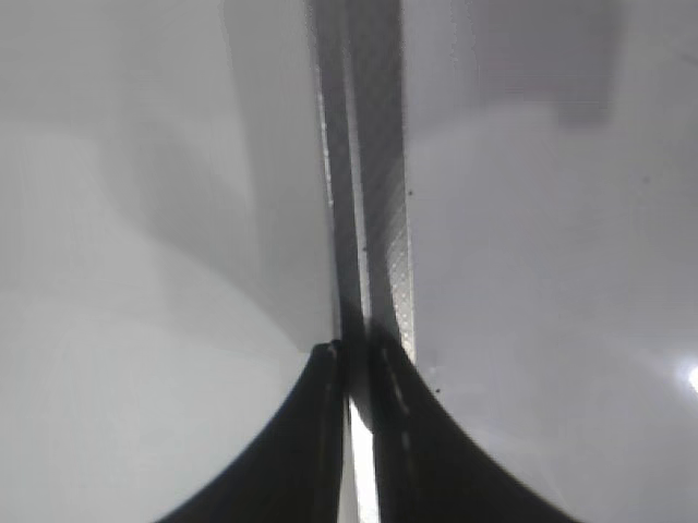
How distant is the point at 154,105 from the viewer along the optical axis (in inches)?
3.87

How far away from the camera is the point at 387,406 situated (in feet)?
0.300

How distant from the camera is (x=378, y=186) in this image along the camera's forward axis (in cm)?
10.3

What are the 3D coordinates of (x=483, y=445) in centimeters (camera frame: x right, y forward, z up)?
(3.3, 13.1, -4.9)

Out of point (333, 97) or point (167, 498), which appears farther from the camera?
point (167, 498)

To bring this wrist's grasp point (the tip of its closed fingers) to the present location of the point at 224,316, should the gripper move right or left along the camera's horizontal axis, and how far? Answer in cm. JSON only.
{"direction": "left", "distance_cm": 3.0}

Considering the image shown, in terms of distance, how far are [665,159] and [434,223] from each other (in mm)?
47

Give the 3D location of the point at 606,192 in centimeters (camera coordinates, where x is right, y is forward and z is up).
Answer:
(5.2, 10.8, 1.0)

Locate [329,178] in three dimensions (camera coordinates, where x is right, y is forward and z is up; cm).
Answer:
(-0.4, 10.2, 1.2)

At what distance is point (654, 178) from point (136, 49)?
101mm

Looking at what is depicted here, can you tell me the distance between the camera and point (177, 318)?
0.114 meters

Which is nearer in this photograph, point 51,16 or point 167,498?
point 51,16

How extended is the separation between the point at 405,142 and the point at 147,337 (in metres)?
0.068

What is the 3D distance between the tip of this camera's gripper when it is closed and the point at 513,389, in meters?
0.035

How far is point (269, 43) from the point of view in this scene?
0.304ft

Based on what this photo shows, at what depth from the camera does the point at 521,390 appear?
0.406ft

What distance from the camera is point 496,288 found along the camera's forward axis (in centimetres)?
11.4

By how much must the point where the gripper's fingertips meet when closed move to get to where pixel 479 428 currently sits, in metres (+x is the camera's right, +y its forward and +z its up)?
(0.028, 0.009, -0.009)

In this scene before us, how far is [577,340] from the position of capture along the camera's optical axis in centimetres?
12.1

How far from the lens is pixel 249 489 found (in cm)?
6.7

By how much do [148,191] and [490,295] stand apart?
0.238 feet

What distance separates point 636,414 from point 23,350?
14.0 centimetres
